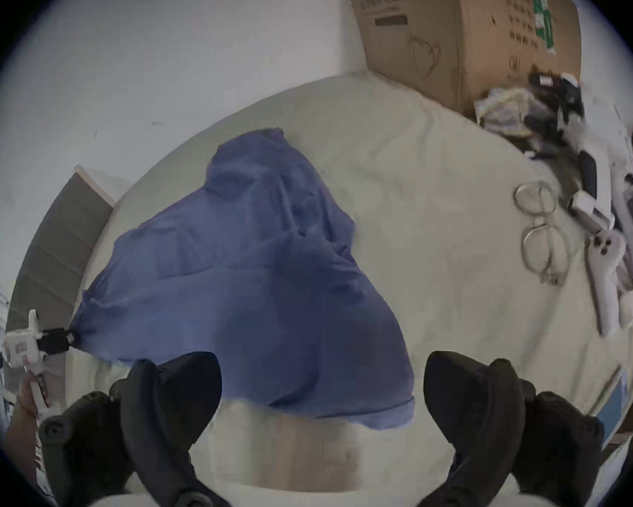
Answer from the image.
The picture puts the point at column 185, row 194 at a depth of thirty-nine centimetres.
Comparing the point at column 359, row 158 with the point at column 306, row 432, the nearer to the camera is the point at column 306, row 432.
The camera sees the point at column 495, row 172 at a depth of twenty centimetres.
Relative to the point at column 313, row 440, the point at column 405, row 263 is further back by six centimetres.
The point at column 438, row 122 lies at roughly twenty-eight centimetres from the camera.
